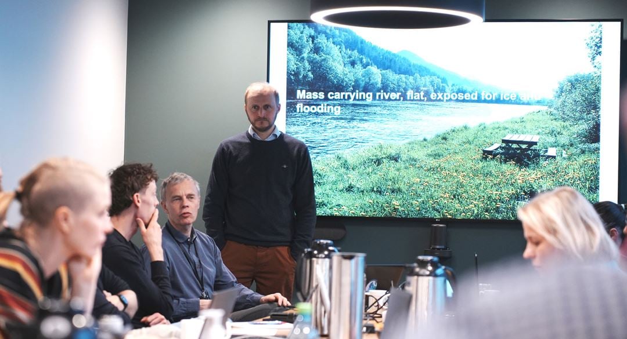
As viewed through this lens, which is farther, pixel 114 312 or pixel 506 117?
pixel 506 117

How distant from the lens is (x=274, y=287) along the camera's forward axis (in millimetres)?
5551

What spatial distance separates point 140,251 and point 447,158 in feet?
9.52

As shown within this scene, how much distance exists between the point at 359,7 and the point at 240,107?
3.06 meters

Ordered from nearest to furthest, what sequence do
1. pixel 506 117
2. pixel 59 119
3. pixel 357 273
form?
pixel 357 273
pixel 59 119
pixel 506 117

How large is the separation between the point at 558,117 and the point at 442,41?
1.05m

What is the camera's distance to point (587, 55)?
6148 millimetres

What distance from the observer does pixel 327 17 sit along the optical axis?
386 centimetres

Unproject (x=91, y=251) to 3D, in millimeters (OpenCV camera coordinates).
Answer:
(-545, 202, 2018)

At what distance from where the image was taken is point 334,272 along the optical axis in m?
2.78

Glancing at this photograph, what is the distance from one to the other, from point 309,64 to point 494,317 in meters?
5.03

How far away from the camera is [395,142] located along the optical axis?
6312mm

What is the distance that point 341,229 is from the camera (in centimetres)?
631

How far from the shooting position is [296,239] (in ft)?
18.5

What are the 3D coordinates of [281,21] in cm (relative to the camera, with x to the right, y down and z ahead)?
(-25, -115, 638)

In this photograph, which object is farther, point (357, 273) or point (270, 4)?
point (270, 4)

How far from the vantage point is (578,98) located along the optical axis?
6152mm

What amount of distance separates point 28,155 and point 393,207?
274 cm

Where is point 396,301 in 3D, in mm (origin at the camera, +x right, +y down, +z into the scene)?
(271, 431, 2678)

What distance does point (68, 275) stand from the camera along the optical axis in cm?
214

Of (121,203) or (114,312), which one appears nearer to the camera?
(114,312)

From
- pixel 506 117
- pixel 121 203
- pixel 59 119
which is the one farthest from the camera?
pixel 506 117

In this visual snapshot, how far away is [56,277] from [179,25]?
4.73 m
